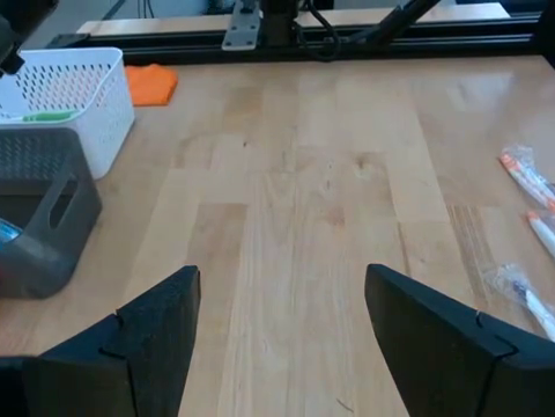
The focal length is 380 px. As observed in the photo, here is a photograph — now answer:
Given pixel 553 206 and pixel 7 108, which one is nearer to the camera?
pixel 553 206

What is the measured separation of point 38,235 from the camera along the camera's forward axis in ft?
0.871

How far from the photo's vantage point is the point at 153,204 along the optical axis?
37.1 cm

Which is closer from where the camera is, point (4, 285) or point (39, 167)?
point (4, 285)

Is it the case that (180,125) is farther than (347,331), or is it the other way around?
(180,125)

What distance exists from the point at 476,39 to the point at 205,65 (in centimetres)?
38.5

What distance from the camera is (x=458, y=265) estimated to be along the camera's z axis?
31.7 centimetres

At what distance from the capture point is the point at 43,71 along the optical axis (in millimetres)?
444

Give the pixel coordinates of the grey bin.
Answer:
(12, 217)

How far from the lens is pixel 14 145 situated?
34.4cm

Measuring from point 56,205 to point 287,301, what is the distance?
21.2 cm

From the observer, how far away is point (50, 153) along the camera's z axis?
349mm

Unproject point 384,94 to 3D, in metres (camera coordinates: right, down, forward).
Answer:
(0.134, -0.145, 0.489)

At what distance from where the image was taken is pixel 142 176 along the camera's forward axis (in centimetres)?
40.0

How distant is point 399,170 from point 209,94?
0.885 ft

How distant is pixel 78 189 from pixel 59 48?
1.297 ft

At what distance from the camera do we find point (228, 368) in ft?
0.865

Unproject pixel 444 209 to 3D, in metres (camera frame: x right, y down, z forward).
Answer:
(0.153, 0.001, 0.359)
